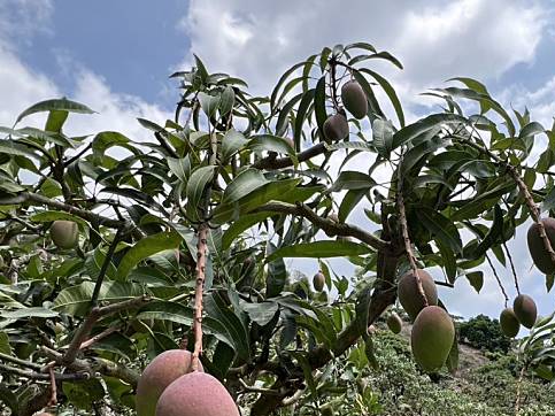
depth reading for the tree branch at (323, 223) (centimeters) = 125.1
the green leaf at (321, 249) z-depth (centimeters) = 114.8
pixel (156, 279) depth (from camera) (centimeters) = 112.3
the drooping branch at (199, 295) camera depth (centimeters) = 80.5
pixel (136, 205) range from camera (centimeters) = 125.0
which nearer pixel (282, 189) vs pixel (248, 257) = pixel (282, 189)
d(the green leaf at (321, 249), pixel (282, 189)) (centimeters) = 16.5
